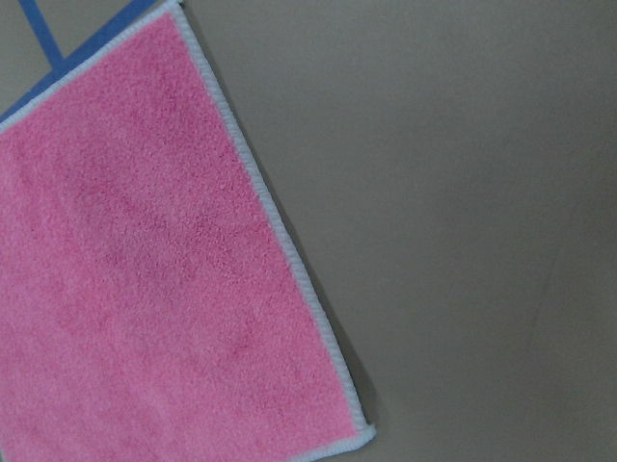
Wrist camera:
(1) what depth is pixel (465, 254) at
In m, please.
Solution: Approx. 0.197 m.
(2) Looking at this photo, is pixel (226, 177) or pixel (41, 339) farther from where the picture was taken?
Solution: Pixel (41, 339).
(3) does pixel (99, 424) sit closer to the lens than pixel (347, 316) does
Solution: No.
